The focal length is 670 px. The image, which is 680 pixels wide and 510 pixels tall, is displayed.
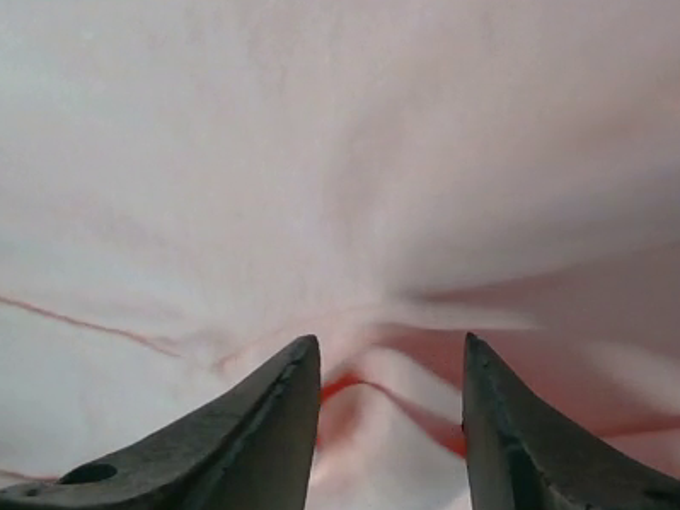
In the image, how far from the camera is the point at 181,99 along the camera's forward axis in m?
0.183

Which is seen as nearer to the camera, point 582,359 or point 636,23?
point 636,23

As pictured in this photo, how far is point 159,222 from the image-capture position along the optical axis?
0.202 meters

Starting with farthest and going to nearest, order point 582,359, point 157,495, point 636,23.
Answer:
point 582,359 > point 636,23 > point 157,495

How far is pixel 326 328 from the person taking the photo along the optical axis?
0.621ft

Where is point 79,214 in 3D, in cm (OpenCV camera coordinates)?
(-8.0, -1.2, 21.5)

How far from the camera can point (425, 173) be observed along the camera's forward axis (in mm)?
160

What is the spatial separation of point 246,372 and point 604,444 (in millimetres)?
141

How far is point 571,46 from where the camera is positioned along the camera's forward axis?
13.6 cm

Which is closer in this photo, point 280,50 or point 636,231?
point 636,231

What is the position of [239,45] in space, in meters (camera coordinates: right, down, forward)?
(-0.024, -0.051, 0.169)

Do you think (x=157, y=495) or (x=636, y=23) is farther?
(x=636, y=23)

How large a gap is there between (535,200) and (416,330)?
0.048 meters

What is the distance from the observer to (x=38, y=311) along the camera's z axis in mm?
242

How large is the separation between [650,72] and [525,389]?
72 millimetres

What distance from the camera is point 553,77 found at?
14.0cm

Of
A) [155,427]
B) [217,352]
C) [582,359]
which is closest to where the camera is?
[582,359]

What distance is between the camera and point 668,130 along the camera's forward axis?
133 millimetres

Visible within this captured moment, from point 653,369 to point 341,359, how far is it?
0.083 metres

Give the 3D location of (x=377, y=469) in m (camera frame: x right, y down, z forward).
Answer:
(0.010, 0.059, 0.181)

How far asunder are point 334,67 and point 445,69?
2.7 centimetres

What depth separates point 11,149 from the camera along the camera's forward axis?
0.715 feet

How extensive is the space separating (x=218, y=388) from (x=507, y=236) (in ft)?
0.361
